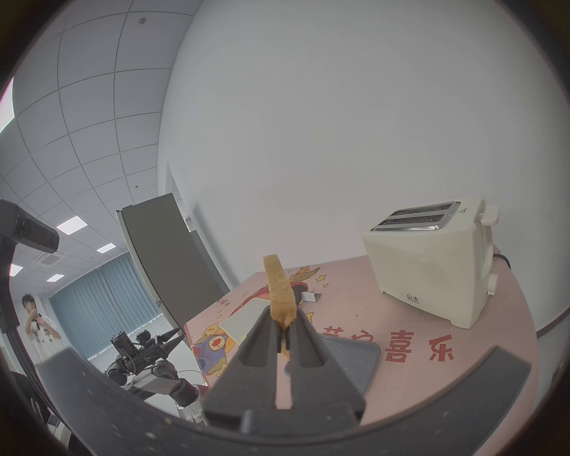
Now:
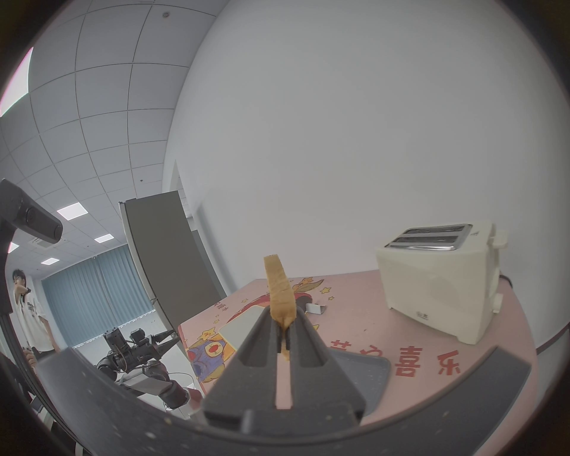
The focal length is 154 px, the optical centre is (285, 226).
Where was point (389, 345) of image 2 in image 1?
[380, 330]
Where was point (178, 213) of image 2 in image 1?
[176, 215]
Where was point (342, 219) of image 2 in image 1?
[332, 207]
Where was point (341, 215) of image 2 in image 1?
[330, 204]
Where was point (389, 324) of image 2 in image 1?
[380, 309]
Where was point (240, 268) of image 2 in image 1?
[240, 264]
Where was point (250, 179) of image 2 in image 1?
[241, 175]
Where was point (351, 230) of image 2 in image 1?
[341, 217]
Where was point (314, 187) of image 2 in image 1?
[302, 178]
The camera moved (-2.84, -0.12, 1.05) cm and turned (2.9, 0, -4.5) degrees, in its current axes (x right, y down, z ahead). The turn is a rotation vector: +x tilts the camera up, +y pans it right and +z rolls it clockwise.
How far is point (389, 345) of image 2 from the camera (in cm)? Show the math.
In image 1: (380, 330)
Lens distortion: too large to triangulate
Depth by eye ~ 19.1 cm
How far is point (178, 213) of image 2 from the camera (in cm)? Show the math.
In image 1: (176, 215)
Lens distortion: too large to triangulate
Depth by eye ~ 106.8 cm
